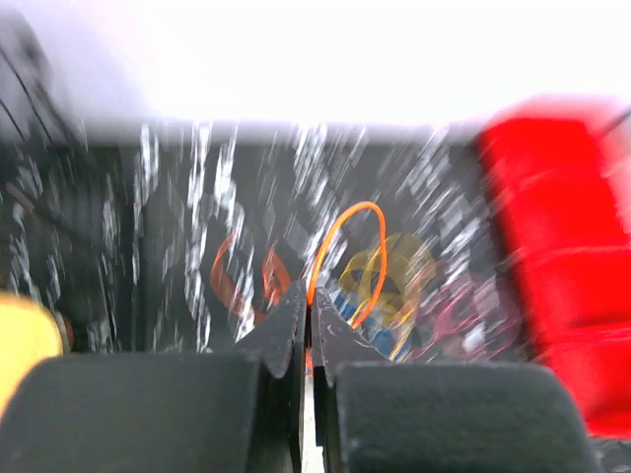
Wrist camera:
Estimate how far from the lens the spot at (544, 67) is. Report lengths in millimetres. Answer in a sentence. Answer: In this image, the depth of the spot at (544, 67) is roughly 539mm.
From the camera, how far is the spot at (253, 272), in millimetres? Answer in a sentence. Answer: The distance between the lens and the spot at (253, 272) is 516mm.
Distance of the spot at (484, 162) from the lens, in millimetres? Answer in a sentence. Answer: The spot at (484, 162) is at a depth of 639mm.
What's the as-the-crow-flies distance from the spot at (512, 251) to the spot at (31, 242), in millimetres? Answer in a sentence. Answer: The segment joining the spot at (512, 251) and the spot at (31, 242) has a length of 673mm.
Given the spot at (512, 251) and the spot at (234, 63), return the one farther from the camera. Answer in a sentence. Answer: Given the spot at (512, 251) and the spot at (234, 63), the farther one from the lens is the spot at (512, 251).
